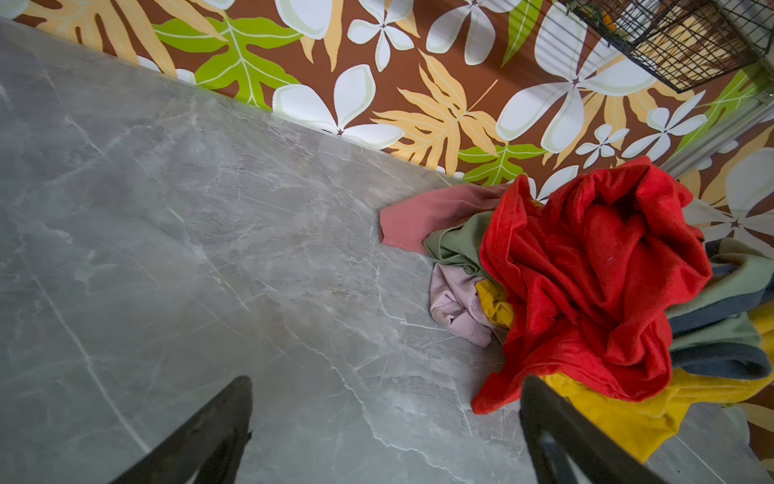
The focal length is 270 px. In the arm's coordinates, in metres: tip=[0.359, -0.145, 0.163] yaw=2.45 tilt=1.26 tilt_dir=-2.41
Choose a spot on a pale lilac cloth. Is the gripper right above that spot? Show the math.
Pale lilac cloth: at (458, 315)
Spot straight below the gripper: (295, 459)
Offset right in the image ≈ 0.157 m
Offset up in the image ≈ 0.132 m
Image right, in the arm's axes = (cos(yaw), sin(yaw)) = (cos(2.45), sin(2.45)) = (-0.770, 0.638)
Image up, in the arm's axes = (-sin(yaw), cos(yaw)) = (-0.638, -0.770)
Move = offset right × image right + offset up × image up = 0.157 × (-0.770, 0.638) + 0.132 × (-0.638, -0.770) = (-0.205, -0.001) m
Target = tip + move = (0.359, -0.145) + (-0.205, -0.001) = (0.154, -0.146) m
Length of the move = √((-0.205)² + (-0.001)²) = 0.205 m
Lined up (within 0.02 m)? 0.205 ≥ 0.02, so no
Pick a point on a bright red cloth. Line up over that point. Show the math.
Bright red cloth: at (600, 257)
Spot straight below the gripper: (295, 459)
Offset right in the image ≈ 0.217 m
Offset up in the image ≈ 0.129 m
Image right, in the arm's axes = (cos(yaw), sin(yaw)) = (cos(2.45), sin(2.45)) = (-0.770, 0.638)
Image up, in the arm's axes = (-sin(yaw), cos(yaw)) = (-0.638, -0.770)
Move = offset right × image right + offset up × image up = 0.217 × (-0.770, 0.638) + 0.129 × (-0.638, -0.770) = (-0.249, 0.039) m
Target = tip + move = (0.359, -0.145) + (-0.249, 0.039) = (0.110, -0.106) m
Length of the move = √((-0.249)² + 0.039²) = 0.252 m
Lined up to begin with (within 0.02 m)? 0.252 ≥ 0.02, so no
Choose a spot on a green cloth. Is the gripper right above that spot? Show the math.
Green cloth: at (452, 246)
Spot straight below the gripper: (295, 459)
Offset right in the image ≈ 0.143 m
Offset up in the image ≈ 0.203 m
Image right, in the arm's axes = (cos(yaw), sin(yaw)) = (cos(2.45), sin(2.45)) = (-0.770, 0.638)
Image up, in the arm's axes = (-sin(yaw), cos(yaw)) = (-0.638, -0.770)
Move = offset right × image right + offset up × image up = 0.143 × (-0.770, 0.638) + 0.203 × (-0.638, -0.770) = (-0.240, -0.065) m
Target = tip + move = (0.359, -0.145) + (-0.240, -0.065) = (0.119, -0.210) m
Length of the move = √((-0.240)² + (-0.065)²) = 0.249 m
Lined up (within 0.02 m)? 0.249 ≥ 0.02, so no
